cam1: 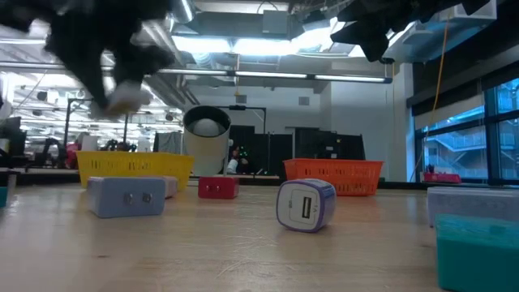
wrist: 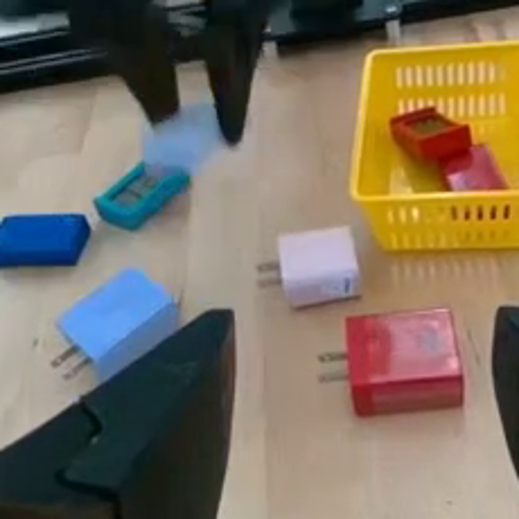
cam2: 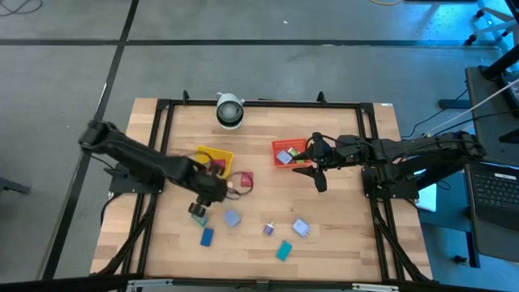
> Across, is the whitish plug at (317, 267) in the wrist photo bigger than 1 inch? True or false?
True.
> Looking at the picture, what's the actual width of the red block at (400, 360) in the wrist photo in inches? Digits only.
2.2
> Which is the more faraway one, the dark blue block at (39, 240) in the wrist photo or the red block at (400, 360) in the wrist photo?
dark blue block
